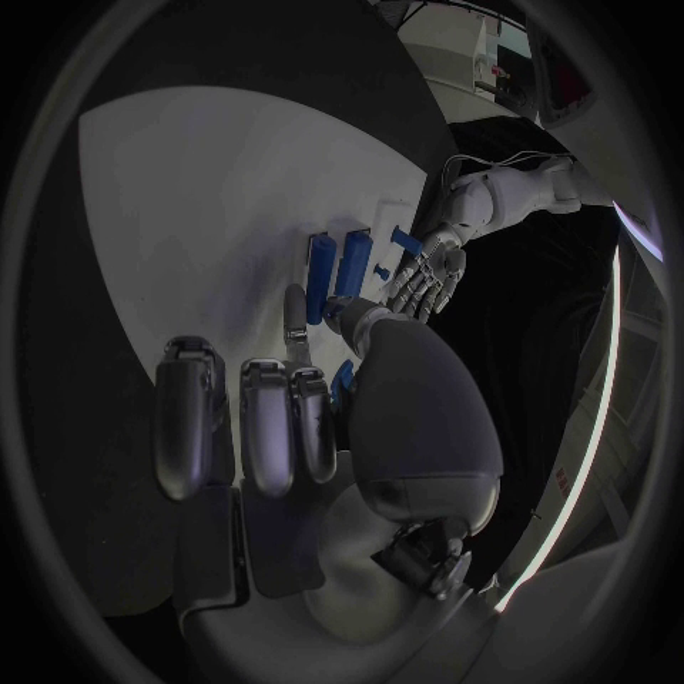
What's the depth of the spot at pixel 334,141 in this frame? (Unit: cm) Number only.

10.3

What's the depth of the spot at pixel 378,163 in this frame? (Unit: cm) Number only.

14.9

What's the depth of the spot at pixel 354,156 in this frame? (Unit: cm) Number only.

12.2

